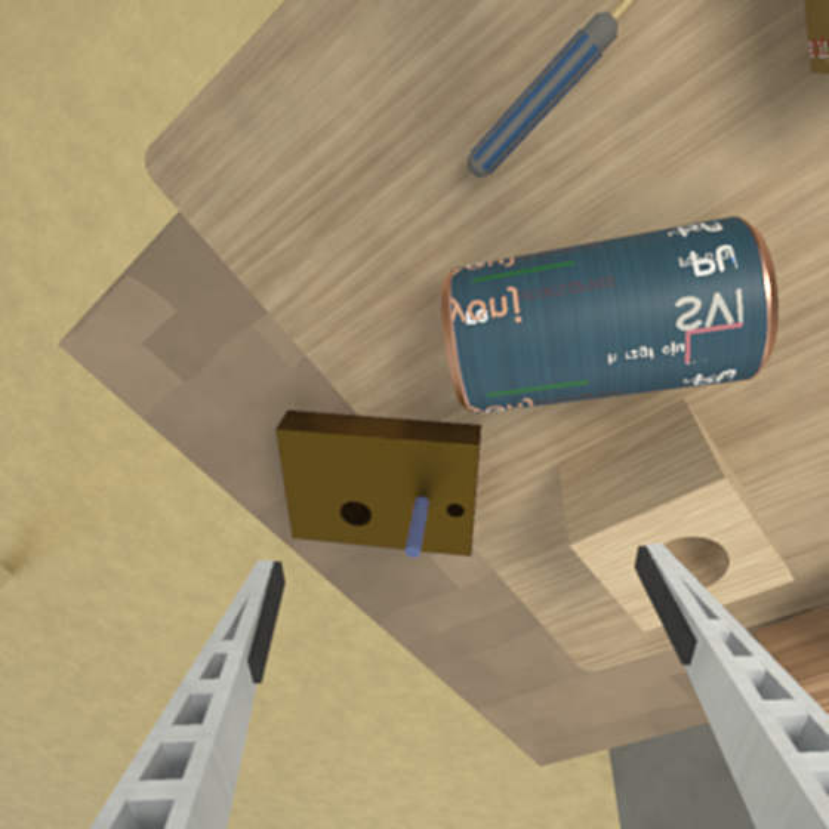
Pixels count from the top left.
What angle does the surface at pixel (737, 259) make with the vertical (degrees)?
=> about 41 degrees
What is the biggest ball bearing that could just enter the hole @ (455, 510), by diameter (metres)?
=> about 0.011 m
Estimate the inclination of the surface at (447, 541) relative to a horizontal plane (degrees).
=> about 0 degrees
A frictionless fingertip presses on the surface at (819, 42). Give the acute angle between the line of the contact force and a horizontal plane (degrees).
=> about 0 degrees
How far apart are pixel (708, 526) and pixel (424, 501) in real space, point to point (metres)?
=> about 0.144 m
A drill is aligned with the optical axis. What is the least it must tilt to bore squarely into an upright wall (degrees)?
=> about 57 degrees
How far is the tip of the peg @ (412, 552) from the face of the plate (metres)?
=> about 0.040 m
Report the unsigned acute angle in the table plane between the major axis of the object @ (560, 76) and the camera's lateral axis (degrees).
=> about 48 degrees
